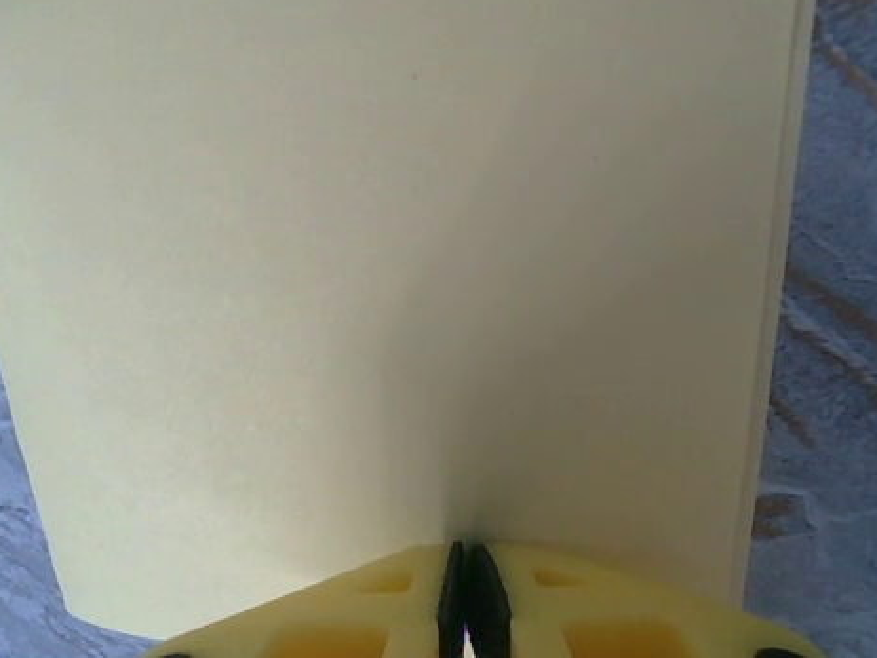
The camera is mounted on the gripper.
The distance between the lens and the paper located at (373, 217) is 7.9 cm.
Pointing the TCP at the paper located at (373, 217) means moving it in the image up.
